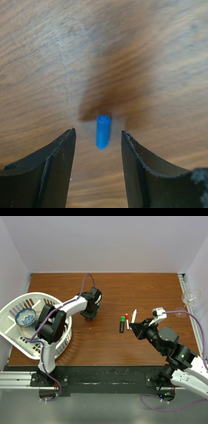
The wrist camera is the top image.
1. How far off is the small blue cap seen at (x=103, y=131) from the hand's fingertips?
6 mm
